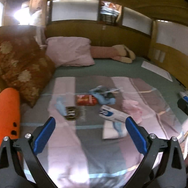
Which is the closer of the two, the white roll at column 113, row 129 or the stuffed toy at column 116, row 54?
Answer:
white roll
closer one? the white-and-blue box at column 112, row 114 / the red packet at column 86, row 99
Answer:
white-and-blue box
How long is the red packet at column 86, row 99 at its longest point, in centimeters? Number only.
Answer:
10.5
